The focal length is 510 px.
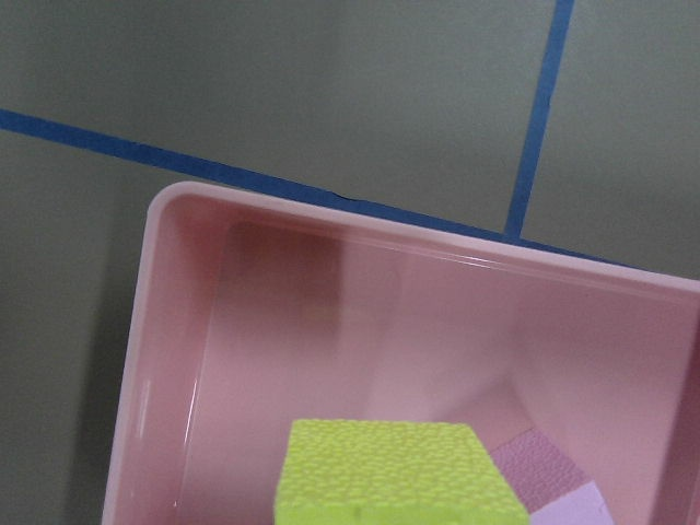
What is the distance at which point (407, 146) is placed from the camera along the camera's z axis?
11.04 inches

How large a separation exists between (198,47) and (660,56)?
257 mm

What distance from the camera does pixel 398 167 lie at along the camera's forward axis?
281 millimetres

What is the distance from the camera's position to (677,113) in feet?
0.951

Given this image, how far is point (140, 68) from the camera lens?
0.874ft

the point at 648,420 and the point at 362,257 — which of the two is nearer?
the point at 362,257

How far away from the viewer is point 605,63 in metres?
0.285

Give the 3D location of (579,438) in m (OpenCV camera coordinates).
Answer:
(0.135, 0.102, 0.299)

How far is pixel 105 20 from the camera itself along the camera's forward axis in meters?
0.263

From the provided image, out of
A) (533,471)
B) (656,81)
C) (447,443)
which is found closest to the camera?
(447,443)

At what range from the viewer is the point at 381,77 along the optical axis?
276 millimetres

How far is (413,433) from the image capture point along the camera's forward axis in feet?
0.429

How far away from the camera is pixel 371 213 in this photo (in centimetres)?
28.3

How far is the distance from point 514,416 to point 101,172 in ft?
0.876

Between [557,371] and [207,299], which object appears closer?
[207,299]

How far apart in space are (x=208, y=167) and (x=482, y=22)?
0.556 ft

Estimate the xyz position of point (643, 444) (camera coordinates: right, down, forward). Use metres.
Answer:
(0.176, 0.108, 0.303)

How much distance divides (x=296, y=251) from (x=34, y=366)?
155 mm

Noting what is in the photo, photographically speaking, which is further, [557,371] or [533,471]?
[557,371]

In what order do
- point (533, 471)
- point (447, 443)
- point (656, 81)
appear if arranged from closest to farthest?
1. point (447, 443)
2. point (533, 471)
3. point (656, 81)

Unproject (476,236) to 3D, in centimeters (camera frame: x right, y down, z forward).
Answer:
(7.2, -1.6, 28.8)

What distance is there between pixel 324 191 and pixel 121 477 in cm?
16.6

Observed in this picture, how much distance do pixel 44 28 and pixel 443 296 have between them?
255 mm
